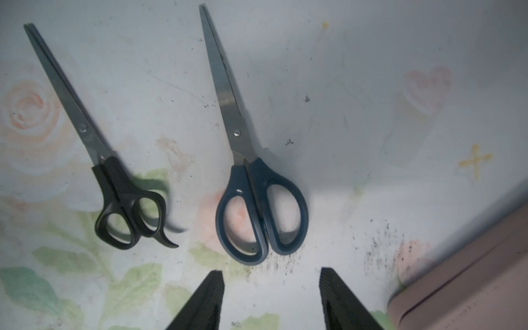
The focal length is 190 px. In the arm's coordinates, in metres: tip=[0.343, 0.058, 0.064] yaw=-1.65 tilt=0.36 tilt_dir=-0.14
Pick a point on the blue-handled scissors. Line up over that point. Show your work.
Blue-handled scissors: pixel (251, 200)
Going straight down, the gripper lands at: (264, 235)
Gap right in the image: about -0.010 m
Gap up in the image: about 0.025 m
Image right, in the arm's axes = (cos(yaw), sin(yaw)) = (cos(-1.65), sin(-1.65)) = (-0.079, -0.997)
Image up, in the arm's axes = (-sin(yaw), cos(yaw)) = (0.997, -0.079)
Move = gap right * image right + gap up * image up = -0.010 * (-0.079, -0.997) + 0.025 * (0.997, -0.079) = (0.026, 0.008) m
New position = tip + move = (0.343, 0.058) + (0.026, 0.008) = (0.369, 0.066) m
Distance to move = sqrt(0.026^2 + 0.008^2) = 0.027 m
Lined up to begin with (within 0.02 m)? 0.027 >= 0.02, so no
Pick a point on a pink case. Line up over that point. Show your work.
Pink case: pixel (471, 271)
Going straight down, the gripper lands at: (264, 235)
Gap right in the image: about 0.160 m
Gap up in the image: about -0.026 m
Image right, in the arm's axes = (cos(yaw), sin(yaw)) = (cos(-1.65), sin(-1.65)) = (-0.079, -0.997)
Image up, in the arm's axes = (-sin(yaw), cos(yaw)) = (0.997, -0.079)
Move = gap right * image right + gap up * image up = 0.160 * (-0.079, -0.997) + (-0.026) * (0.997, -0.079) = (-0.039, -0.157) m
New position = tip + move = (0.343, 0.058) + (-0.039, -0.157) = (0.304, -0.099) m
Distance to move = sqrt((-0.039)^2 + (-0.157)^2) = 0.162 m
Lined up to begin with (within 0.02 m)? 0.162 >= 0.02, so no
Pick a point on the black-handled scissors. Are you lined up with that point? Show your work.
Black-handled scissors: pixel (114, 182)
Going straight down, the gripper lands at: (264, 235)
Gap right in the image: about -0.108 m
Gap up in the image: about 0.037 m
Image right, in the arm's axes = (cos(yaw), sin(yaw)) = (cos(-1.65), sin(-1.65)) = (-0.079, -0.997)
Image up, in the arm's axes = (-sin(yaw), cos(yaw)) = (0.997, -0.079)
Move = gap right * image right + gap up * image up = -0.108 * (-0.079, -0.997) + 0.037 * (0.997, -0.079) = (0.045, 0.105) m
New position = tip + move = (0.343, 0.058) + (0.045, 0.105) = (0.388, 0.163) m
Distance to move = sqrt(0.045^2 + 0.105^2) = 0.114 m
Lined up (within 0.02 m)? 0.114 >= 0.02, so no
